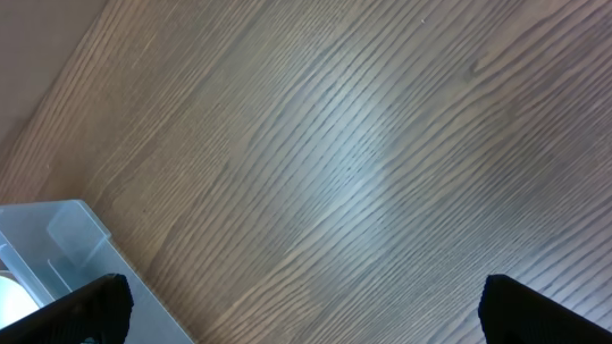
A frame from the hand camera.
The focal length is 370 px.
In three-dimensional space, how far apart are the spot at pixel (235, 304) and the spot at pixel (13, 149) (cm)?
About 38.4 cm

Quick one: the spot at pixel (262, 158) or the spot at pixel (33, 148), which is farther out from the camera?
The spot at pixel (33, 148)

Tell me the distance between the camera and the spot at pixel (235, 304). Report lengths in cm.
About 43.8 cm

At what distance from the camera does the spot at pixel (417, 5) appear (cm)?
About 35.1 cm

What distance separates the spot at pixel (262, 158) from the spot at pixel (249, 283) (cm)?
About 14.7 cm

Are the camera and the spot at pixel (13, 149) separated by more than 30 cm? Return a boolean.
True

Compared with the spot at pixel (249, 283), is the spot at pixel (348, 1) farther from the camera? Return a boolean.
False

